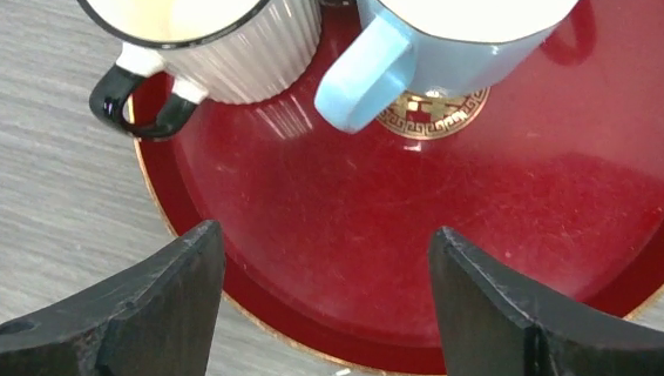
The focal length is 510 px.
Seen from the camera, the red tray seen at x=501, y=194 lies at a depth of 260 millimeters.
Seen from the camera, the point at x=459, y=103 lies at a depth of 263 millimeters.
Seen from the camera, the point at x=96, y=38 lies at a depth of 288 millimeters.
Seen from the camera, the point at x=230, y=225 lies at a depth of 269 millimeters.
